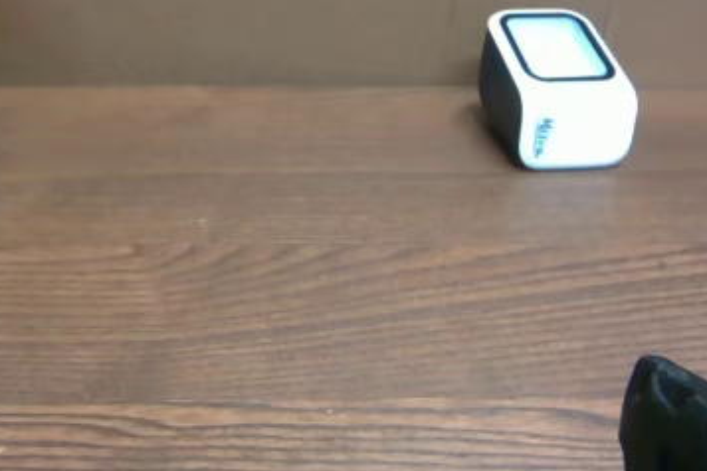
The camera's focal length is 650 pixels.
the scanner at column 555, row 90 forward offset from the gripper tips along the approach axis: 35.9 cm
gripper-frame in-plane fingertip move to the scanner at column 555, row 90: 19.9 cm to the right / 8.0 cm down
